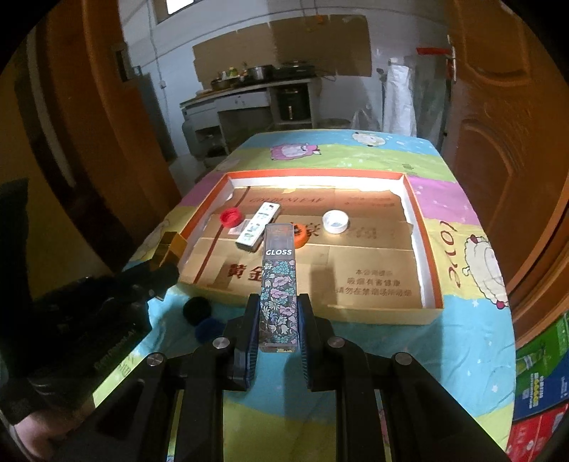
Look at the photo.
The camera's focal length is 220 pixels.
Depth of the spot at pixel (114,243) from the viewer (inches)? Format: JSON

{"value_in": 11.1}

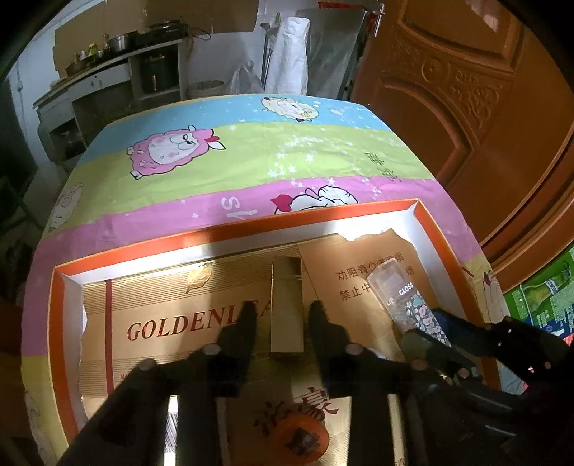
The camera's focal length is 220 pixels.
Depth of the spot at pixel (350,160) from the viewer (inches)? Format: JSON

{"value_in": 9.4}

